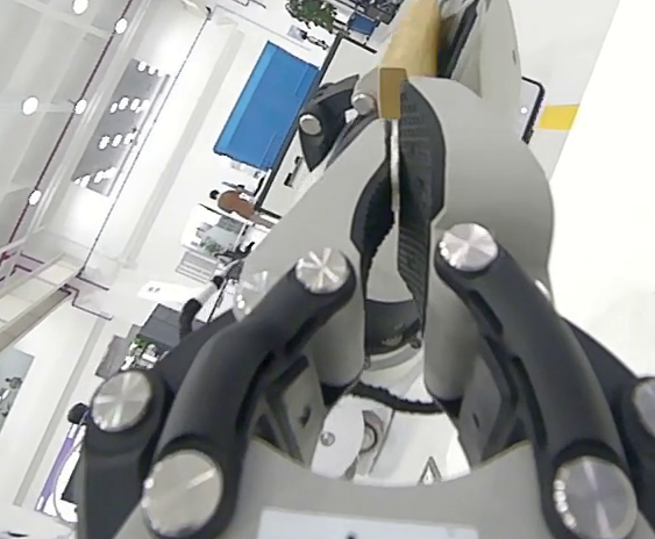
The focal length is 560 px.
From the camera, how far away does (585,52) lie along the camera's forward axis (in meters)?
1.87

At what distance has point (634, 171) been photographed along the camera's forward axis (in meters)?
0.40

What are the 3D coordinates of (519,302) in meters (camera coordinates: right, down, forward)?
(0.027, 0.004, 0.080)

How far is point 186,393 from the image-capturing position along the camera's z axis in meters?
0.08

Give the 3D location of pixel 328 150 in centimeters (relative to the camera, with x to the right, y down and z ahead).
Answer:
(0.1, -4.2, 19.4)

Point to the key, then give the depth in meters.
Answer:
[387, 165], 0.110 meters

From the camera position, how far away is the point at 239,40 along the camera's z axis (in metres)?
6.00

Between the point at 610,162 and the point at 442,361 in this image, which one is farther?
the point at 610,162

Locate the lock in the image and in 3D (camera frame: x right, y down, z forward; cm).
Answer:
[411, 35], at (2.2, -6.0, 13.4)

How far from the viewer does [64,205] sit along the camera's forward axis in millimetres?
6245

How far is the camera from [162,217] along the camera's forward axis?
633.6 centimetres

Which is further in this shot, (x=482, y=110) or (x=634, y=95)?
(x=634, y=95)

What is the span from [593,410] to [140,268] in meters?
6.66

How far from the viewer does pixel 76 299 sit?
6.32 metres

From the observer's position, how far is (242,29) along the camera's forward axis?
19.613 feet

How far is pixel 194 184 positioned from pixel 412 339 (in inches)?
247.84

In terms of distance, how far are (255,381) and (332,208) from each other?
36mm

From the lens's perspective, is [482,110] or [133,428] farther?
[482,110]

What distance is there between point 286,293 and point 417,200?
37mm
